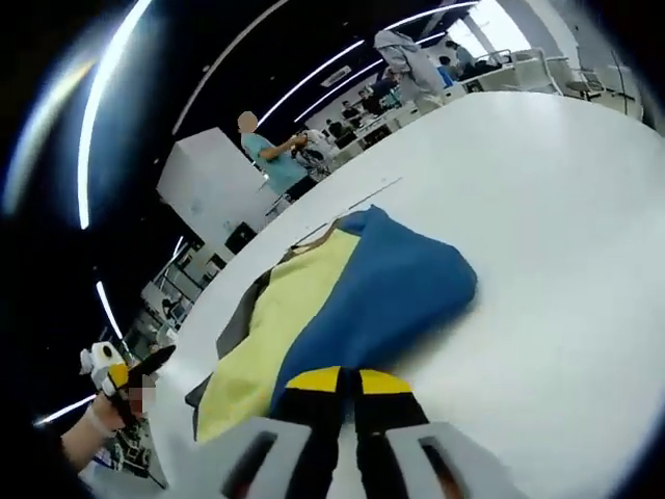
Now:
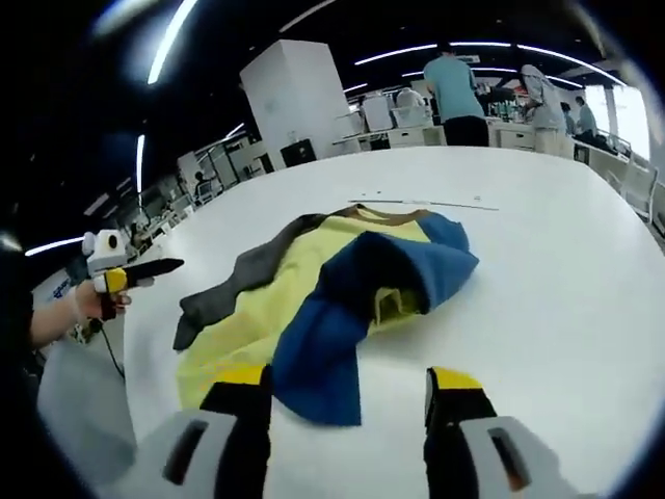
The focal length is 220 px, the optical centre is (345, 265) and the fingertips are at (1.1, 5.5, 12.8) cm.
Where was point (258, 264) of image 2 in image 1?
[232, 333]
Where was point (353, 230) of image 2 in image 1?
[295, 267]
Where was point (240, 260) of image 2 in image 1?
[219, 340]
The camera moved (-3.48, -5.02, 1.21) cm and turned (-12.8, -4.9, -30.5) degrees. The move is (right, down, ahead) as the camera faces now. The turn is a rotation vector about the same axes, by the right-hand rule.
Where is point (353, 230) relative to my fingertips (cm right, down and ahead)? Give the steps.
Match in image 1: (295, 267)
Lens distortion: small
With the camera's turn undone = (295, 267) rotated by (12.8, 4.9, 30.5) degrees = (331, 198)
Shift in y = 198 − 230 = -32 px
Pixels from centre = 198 − 265 = -67 px
Depth = (focal length × move down − pixels from centre × move ahead) ÷ shift = (220 × (-5.02) − (-67) × 1.21) ÷ (-32) = (-1104.4 − (-81.07)) ÷ (-32) = -1023.33 ÷ (-32) = 32.0 cm
Right of the camera ≈ 1.3 cm
Down from the camera ≈ -5.2 cm
From the fingertips = (right, down, depth) − fingertips = (1.3, -5.2, 32.0) − (1.1, 5.5, 12.8) = (0.2, -10.7, 19.2) cm
Between the fingers? no
